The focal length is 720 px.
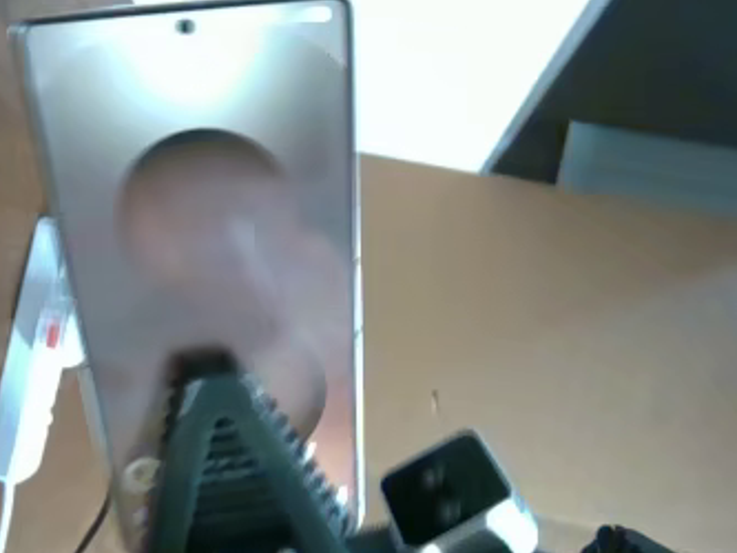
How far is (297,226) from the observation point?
0.644 ft

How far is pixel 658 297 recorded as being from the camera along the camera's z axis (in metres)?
0.920

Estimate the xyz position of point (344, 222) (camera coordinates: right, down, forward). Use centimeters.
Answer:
(-0.7, -1.5, 19.8)

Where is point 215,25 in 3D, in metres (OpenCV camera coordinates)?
(-0.036, -0.059, 0.169)

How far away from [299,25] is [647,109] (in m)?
0.864

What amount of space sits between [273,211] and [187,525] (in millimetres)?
90

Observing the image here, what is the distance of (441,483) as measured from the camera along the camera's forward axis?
0.823 ft

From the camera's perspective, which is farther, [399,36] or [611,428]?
[611,428]

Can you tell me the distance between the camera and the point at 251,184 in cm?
18.9

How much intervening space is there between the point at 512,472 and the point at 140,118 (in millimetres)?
812

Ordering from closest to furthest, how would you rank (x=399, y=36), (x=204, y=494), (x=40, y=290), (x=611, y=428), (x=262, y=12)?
(x=262, y=12)
(x=204, y=494)
(x=40, y=290)
(x=399, y=36)
(x=611, y=428)

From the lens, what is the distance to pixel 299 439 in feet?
0.693

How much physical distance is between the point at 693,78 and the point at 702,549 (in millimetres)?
545

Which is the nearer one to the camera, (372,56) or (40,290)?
(40,290)

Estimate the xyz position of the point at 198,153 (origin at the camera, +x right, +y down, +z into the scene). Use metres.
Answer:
(-0.044, -0.032, 0.182)

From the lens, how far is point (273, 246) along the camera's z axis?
19.7 centimetres

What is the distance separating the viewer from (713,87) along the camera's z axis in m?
0.901

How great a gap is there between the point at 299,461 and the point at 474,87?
1.823ft

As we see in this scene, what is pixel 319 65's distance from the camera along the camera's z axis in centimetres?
17.9

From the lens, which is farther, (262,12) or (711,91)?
(711,91)

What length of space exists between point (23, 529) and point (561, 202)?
71.9 cm

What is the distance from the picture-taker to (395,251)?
947 mm

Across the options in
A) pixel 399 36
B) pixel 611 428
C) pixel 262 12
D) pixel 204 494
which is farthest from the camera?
pixel 611 428
